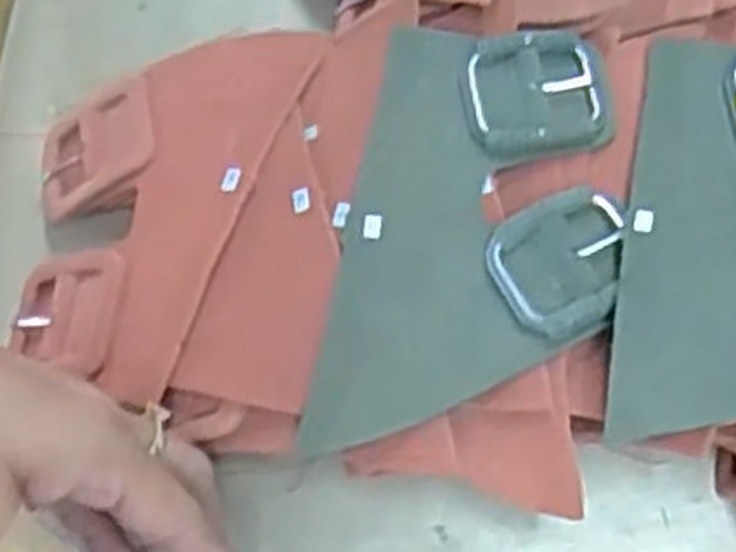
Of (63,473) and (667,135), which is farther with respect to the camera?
(667,135)

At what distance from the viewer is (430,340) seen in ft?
1.176

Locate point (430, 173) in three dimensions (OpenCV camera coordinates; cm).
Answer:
(2.1, -3.4, 37.9)

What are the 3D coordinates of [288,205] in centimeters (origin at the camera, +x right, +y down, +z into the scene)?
(-2.6, -2.4, 39.5)

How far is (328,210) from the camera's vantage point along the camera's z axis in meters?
0.387

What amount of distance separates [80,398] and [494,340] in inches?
4.72

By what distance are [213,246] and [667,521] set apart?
7.07 inches

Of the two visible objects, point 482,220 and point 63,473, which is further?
point 482,220

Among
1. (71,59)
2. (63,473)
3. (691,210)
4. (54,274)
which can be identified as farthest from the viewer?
(71,59)

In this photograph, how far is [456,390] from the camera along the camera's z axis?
349 millimetres

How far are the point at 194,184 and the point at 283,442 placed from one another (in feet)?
0.323

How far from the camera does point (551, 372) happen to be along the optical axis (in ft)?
1.132

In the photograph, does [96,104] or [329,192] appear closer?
[329,192]

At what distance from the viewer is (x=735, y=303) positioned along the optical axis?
32.9 cm

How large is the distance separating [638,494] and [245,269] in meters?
0.153

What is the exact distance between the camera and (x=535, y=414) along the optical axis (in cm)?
34.1

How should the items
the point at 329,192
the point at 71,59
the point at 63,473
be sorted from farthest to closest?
the point at 71,59 → the point at 329,192 → the point at 63,473

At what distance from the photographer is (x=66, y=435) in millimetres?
316

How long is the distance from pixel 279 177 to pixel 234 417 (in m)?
0.083

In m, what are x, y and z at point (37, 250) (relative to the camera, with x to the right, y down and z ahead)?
(-0.124, -0.010, 0.454)

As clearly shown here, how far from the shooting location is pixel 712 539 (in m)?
0.385

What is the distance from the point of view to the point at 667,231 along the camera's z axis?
349 millimetres

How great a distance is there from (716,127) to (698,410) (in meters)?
0.102
